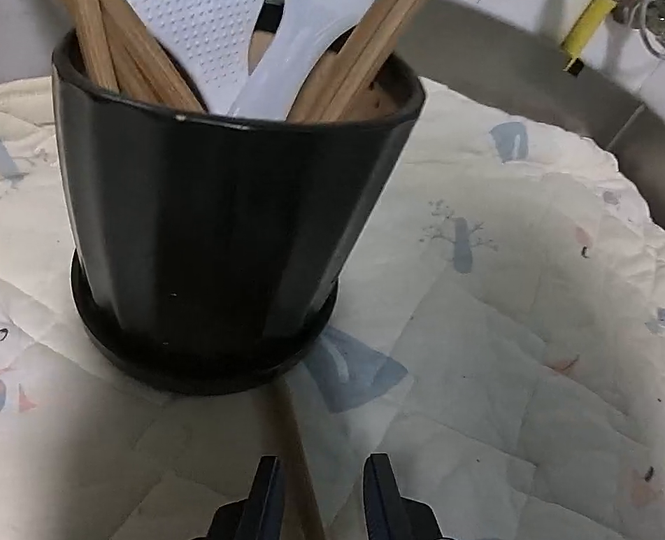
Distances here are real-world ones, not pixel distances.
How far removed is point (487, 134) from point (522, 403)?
215mm

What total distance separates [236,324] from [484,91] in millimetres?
309

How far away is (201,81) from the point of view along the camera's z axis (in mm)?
139

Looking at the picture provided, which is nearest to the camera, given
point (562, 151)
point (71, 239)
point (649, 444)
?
point (71, 239)

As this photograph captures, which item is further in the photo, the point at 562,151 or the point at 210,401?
the point at 562,151

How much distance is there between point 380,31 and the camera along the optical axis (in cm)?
12.4

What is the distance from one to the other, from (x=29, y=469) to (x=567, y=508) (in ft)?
0.76

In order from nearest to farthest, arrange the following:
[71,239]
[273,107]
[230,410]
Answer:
1. [273,107]
2. [230,410]
3. [71,239]

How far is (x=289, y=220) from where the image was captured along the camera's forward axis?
98mm

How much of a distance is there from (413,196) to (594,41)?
30.8 centimetres

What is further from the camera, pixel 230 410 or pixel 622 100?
pixel 622 100

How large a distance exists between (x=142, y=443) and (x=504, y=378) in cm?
16.9

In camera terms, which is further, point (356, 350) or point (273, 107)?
point (356, 350)

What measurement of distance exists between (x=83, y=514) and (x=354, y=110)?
0.16m

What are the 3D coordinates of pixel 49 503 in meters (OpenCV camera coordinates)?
(-0.096, 0.073, 0.106)

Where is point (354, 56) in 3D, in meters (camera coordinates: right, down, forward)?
(0.007, -0.070, 0.127)

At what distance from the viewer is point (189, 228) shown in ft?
0.31

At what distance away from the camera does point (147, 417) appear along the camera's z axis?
0.14 metres

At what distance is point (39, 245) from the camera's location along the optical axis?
167 millimetres

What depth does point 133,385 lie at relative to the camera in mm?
144

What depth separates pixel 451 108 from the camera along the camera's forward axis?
29.9 cm

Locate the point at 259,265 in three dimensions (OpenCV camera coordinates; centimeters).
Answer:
(-1.8, -0.1, 10.8)

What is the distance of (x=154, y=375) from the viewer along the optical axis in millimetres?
139
